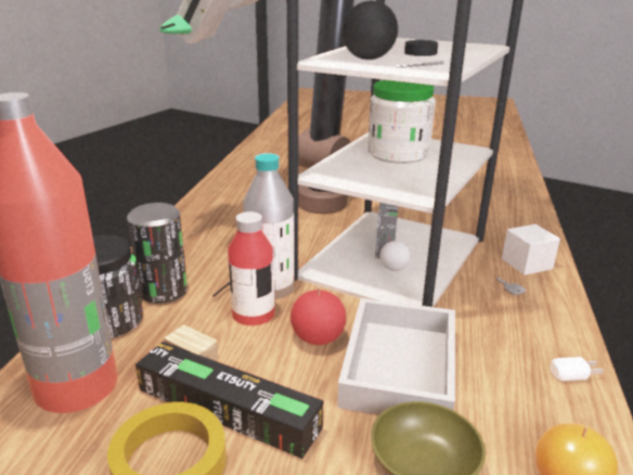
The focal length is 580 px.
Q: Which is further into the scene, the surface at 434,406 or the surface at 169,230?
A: The surface at 169,230 is the more distant one.
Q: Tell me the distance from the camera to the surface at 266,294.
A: Maybe 703 mm.
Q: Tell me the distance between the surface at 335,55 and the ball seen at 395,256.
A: Close to 279 mm.
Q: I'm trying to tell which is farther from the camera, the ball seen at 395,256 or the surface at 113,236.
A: That's the ball seen at 395,256.
